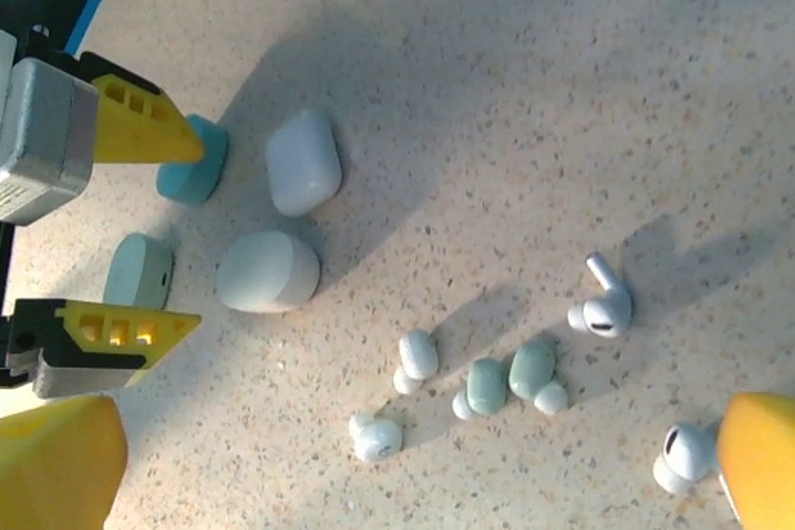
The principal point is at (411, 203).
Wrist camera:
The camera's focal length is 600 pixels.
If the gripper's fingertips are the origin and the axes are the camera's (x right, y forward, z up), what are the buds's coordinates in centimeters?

(4.5, 13.0, -2.5)

